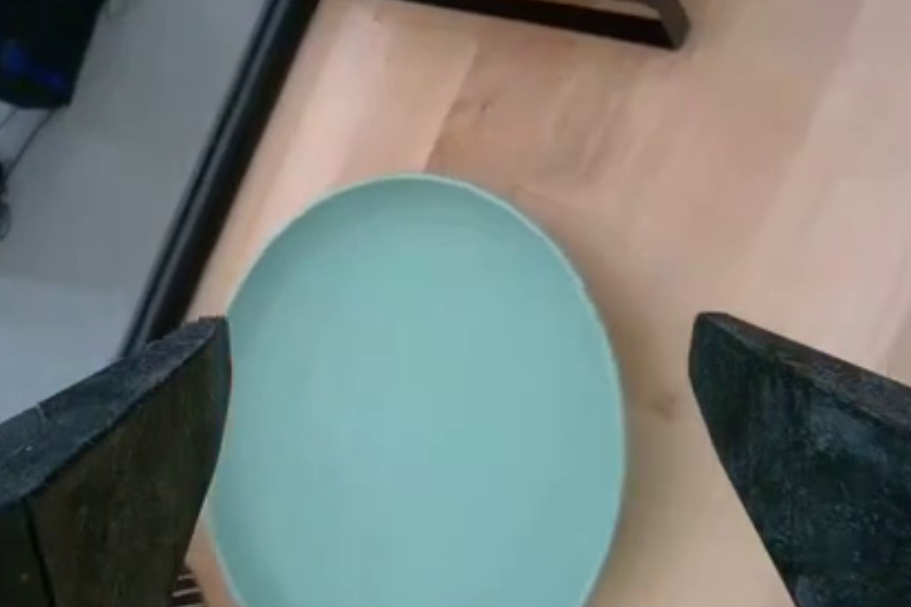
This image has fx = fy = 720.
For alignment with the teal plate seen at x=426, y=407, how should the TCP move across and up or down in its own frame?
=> Right: 0.1 cm, down: 11.2 cm.
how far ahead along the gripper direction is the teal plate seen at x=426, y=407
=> Approx. 15.5 cm.
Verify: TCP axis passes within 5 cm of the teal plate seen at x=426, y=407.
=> nope
